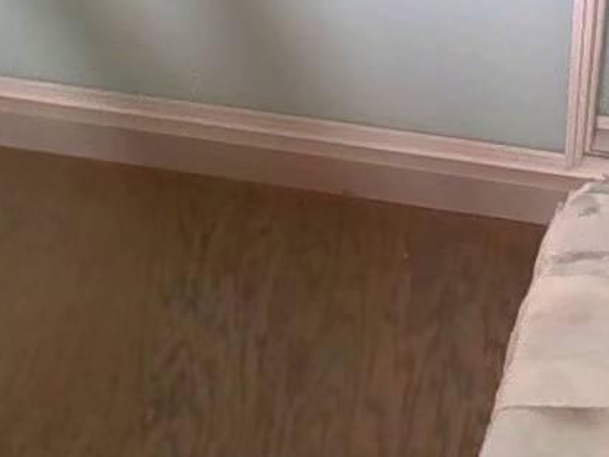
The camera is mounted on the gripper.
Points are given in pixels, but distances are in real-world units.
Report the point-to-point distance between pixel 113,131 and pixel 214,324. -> 0.182 m
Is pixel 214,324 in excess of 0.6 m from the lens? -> Yes
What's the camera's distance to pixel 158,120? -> 0.799 m
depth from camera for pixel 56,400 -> 0.772 m
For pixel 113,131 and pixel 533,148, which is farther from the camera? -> Pixel 113,131
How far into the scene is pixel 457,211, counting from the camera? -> 0.777 m
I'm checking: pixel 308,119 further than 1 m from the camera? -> No
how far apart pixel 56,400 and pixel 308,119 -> 0.286 m
